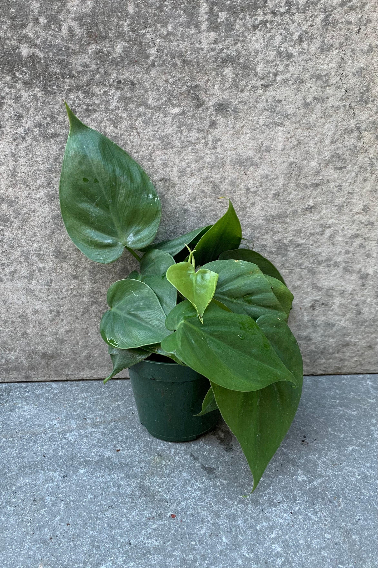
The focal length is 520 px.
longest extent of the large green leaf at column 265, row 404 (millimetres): 180
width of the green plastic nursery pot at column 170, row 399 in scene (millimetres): 115
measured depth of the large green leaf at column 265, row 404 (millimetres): 561
